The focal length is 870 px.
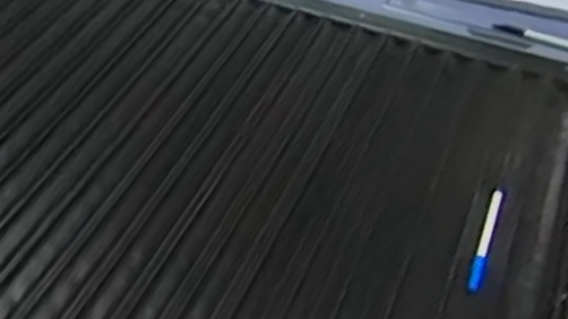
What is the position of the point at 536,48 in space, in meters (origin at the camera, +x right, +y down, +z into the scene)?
(0.337, -0.149, 1.188)

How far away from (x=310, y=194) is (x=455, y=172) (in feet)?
0.544

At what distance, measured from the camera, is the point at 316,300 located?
0.862m

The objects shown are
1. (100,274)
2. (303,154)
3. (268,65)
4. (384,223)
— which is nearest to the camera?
(100,274)

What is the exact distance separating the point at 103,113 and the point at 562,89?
57.9 cm

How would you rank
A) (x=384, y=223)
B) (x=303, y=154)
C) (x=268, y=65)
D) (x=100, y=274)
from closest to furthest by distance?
(x=100, y=274), (x=384, y=223), (x=303, y=154), (x=268, y=65)

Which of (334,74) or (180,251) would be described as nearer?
(180,251)

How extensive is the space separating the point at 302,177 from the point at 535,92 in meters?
0.334

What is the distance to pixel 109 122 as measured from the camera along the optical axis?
3.421 ft

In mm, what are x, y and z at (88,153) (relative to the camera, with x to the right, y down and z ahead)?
(-223, -7, 990)

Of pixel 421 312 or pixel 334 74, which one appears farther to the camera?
pixel 334 74

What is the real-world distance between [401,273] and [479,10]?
50.4 cm

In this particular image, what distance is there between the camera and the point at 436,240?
931 millimetres

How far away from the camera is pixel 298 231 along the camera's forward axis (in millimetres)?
933

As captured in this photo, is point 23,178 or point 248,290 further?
point 23,178

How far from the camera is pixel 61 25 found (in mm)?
1170

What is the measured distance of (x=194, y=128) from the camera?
106.7cm

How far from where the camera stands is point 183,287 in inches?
33.30

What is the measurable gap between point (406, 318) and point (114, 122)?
0.422 m

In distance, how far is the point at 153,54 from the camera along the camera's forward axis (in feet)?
3.764

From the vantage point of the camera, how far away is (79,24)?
1.184 m

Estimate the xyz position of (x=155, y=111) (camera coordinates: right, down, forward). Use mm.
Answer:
(-159, -59, 1073)

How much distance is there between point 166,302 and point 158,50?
436mm
